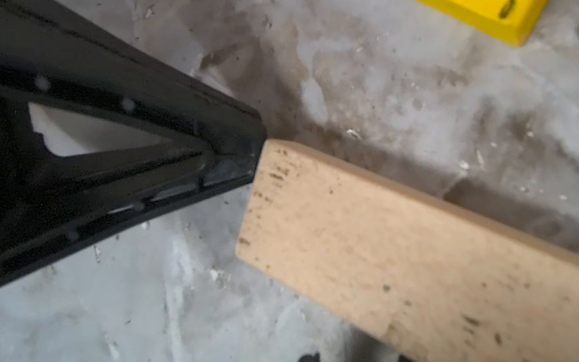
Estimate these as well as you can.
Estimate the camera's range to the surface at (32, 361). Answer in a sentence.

The surface at (32, 361) lies at roughly 18.3 cm from the camera.

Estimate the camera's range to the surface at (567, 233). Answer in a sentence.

The surface at (567, 233) lies at roughly 7.8 cm from the camera.

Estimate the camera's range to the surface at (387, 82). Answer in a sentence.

The surface at (387, 82) lies at roughly 10.0 cm from the camera.

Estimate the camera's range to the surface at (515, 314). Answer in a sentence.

The surface at (515, 314) lies at roughly 7.1 cm from the camera.

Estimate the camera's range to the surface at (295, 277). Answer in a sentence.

The surface at (295, 277) lies at roughly 9.8 cm from the camera.

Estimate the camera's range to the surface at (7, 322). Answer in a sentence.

The surface at (7, 322) lies at roughly 19.3 cm from the camera.

